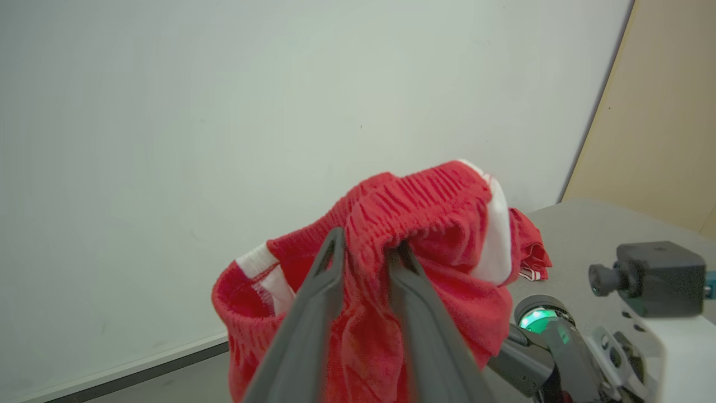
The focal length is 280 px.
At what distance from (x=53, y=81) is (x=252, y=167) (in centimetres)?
32.5

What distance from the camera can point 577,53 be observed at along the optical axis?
3.560 feet

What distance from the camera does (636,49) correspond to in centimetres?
104.8

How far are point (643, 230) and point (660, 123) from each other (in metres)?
0.585

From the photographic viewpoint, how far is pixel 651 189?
1.070 m

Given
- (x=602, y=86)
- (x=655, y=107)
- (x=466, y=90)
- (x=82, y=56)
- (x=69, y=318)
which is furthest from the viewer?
(x=602, y=86)

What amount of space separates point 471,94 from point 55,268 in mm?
1073

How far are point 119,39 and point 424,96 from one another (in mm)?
664

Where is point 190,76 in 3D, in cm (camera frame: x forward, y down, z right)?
(47.2, -20.4, -28.7)

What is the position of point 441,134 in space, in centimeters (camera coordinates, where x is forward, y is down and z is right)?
(85.4, -18.6, 26.7)

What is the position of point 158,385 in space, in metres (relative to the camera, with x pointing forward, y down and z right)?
(0.618, 0.450, -0.460)

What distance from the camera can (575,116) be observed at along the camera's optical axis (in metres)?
1.277

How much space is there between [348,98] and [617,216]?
36.26 inches

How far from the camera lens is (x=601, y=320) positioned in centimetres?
45.4

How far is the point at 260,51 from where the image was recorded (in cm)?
51.5

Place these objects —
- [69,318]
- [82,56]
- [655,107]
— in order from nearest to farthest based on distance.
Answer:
[82,56]
[69,318]
[655,107]

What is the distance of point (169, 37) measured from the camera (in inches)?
17.20

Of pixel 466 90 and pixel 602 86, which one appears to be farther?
pixel 602 86

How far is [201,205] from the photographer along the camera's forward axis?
556 mm

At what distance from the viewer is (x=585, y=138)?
4.541ft

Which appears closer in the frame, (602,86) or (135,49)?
(135,49)

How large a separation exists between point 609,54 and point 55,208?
77.20 inches
